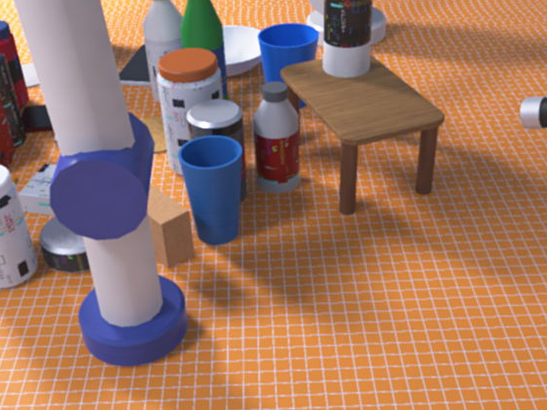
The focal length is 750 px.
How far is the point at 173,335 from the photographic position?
721 millimetres

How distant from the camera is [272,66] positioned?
108.6 centimetres

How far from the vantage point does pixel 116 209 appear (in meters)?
0.62

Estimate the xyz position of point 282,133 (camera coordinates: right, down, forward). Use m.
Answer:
(0.011, -0.086, 0.901)

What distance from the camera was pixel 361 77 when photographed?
3.162ft

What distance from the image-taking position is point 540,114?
702 millimetres

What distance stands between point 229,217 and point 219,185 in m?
0.05

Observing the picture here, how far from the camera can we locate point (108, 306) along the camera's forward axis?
0.70m

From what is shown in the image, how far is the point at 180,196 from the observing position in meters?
0.95

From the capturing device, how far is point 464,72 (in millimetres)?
1209

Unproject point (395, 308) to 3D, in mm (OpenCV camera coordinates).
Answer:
(125, 106, 773)

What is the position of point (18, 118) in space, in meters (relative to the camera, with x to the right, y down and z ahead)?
(-0.365, -0.124, 1.053)

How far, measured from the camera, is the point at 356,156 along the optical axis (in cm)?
86.5
